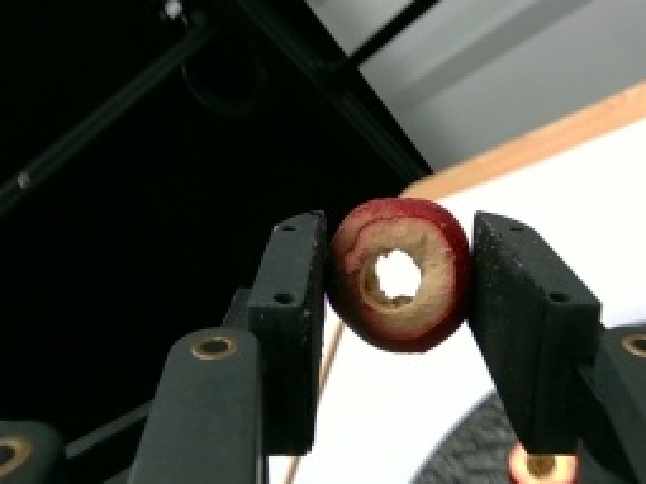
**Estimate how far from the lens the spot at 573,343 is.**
Close to 2.8 in.

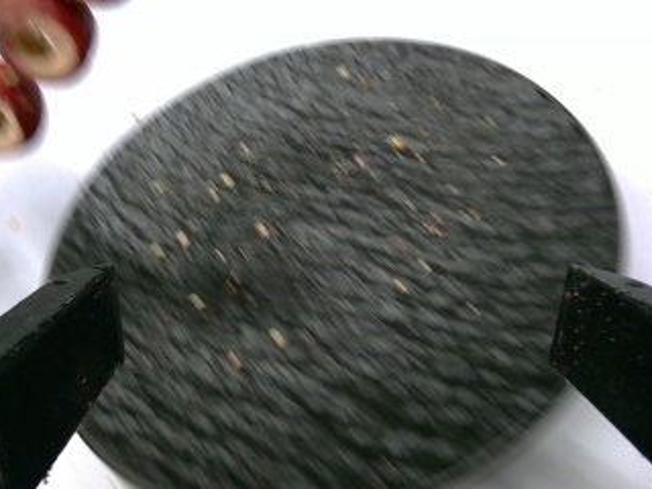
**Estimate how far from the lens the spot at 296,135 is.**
Close to 8.1 in.

